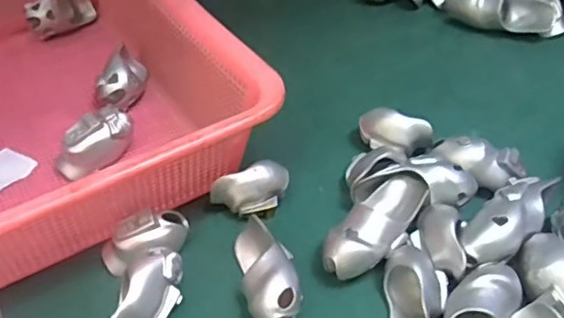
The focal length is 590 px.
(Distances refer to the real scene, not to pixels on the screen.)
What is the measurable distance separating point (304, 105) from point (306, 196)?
0.338ft

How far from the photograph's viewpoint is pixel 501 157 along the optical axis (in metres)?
0.43

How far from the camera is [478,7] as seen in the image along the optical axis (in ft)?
1.85

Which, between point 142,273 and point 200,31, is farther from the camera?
point 200,31

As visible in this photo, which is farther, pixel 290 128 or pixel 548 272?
pixel 290 128

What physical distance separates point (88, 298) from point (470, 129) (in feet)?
1.07

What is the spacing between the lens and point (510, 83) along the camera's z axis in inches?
20.98

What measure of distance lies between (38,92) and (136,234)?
19.6 centimetres

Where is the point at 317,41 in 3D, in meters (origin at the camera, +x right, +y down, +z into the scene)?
(0.034, -0.110, 0.576)

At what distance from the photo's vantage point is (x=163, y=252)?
0.37 metres

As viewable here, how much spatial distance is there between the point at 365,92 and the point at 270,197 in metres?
0.16

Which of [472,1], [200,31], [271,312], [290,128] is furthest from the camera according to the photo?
[472,1]

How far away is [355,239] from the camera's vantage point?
0.37m

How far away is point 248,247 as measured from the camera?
400mm

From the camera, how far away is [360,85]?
0.54 meters

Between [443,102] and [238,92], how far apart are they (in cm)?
19.9

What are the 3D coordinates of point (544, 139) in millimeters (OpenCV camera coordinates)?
(214, -15, 480)

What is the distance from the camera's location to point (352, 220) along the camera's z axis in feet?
1.26

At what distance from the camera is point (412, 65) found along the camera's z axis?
0.55 meters

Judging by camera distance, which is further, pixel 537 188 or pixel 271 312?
pixel 537 188

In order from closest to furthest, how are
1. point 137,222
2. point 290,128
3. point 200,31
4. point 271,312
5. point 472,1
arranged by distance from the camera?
point 271,312 < point 137,222 < point 200,31 < point 290,128 < point 472,1

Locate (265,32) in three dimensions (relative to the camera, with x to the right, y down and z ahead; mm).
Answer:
(-16, -119, 577)

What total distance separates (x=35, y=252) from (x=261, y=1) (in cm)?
35.8
